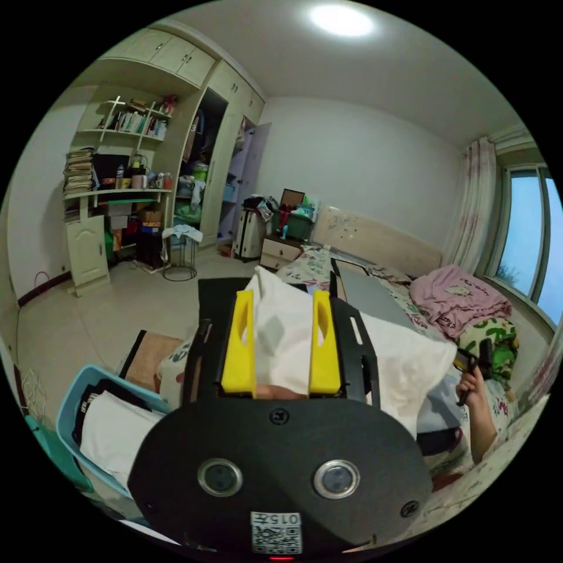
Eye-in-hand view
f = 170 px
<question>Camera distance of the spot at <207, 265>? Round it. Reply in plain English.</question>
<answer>Estimated at 2.5 m.</answer>
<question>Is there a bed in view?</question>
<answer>Yes</answer>
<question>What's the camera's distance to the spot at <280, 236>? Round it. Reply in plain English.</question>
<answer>Around 2.6 m.</answer>
